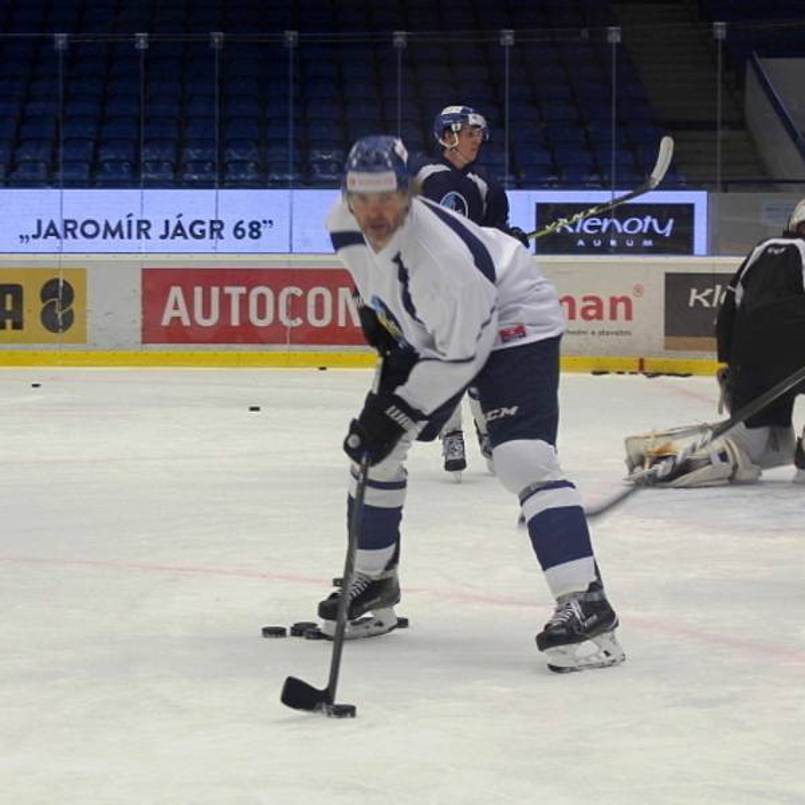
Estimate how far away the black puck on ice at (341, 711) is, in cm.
535.7
